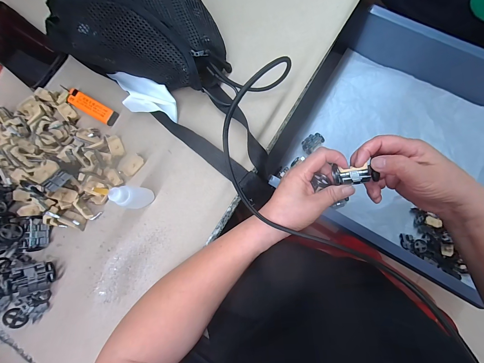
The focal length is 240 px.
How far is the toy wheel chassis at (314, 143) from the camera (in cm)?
55.5
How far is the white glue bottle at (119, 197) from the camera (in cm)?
28.4
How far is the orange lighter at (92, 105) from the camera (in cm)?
34.8
